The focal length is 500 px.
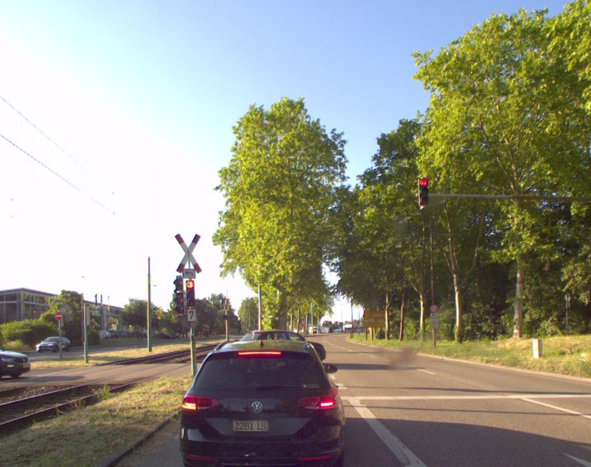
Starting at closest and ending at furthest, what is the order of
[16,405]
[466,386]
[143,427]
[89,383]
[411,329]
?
[143,427], [16,405], [466,386], [89,383], [411,329]

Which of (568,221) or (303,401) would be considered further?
(568,221)

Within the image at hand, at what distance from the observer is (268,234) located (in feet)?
117

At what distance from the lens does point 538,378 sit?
15.8 meters

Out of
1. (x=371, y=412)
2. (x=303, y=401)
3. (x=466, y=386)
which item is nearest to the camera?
(x=303, y=401)

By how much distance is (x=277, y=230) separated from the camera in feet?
115

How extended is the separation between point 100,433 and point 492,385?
10.9 metres

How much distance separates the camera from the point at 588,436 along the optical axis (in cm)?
695

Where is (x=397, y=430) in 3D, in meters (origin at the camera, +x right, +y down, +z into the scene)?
(1.58, 3.00, 7.42)

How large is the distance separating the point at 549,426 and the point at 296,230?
96.1 ft

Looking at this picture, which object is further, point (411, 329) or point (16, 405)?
point (411, 329)

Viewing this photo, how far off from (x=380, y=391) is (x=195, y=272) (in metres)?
6.83

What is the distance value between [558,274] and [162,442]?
3411 cm

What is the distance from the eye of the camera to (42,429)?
7060 mm

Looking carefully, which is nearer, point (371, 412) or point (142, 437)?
point (142, 437)

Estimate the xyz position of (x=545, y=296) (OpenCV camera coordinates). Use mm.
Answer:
(18402, 4743, 37602)

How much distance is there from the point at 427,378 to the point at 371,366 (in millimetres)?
5904

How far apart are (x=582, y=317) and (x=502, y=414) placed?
116 ft

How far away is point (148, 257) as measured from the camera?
43.1 metres

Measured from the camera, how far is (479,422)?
804cm

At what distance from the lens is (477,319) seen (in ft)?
170

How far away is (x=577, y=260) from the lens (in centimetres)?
3547

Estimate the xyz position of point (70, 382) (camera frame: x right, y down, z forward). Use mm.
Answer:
(-7431, 4778, 15683)
